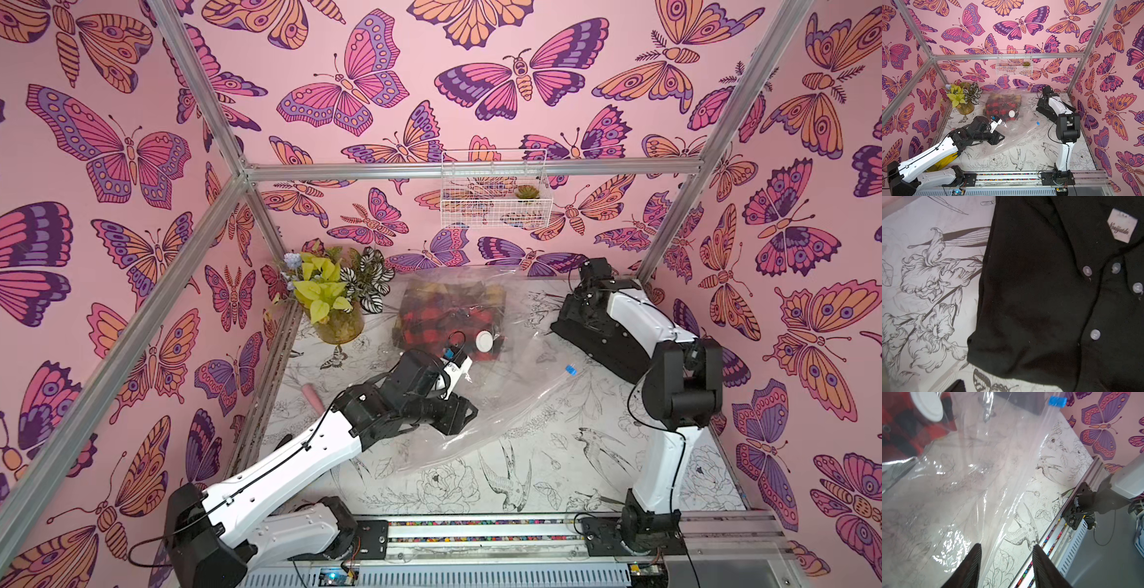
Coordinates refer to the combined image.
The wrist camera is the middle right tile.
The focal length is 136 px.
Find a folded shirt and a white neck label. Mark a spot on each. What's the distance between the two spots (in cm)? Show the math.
Folded shirt: at (1068, 296), depth ≈ 16.3 cm
White neck label: at (1122, 225), depth ≈ 16.3 cm
Offset in the image plane ≈ 10.1 cm
Depth offset = 16.3 - 16.3 = 0.0 cm
Distance = sqrt(offset in the image plane^2 + depth offset^2) = sqrt(10.1^2 + 0.0^2) = 10.1 cm
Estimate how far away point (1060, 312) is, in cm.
16.2
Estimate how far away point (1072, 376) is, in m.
0.150
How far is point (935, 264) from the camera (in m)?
0.202
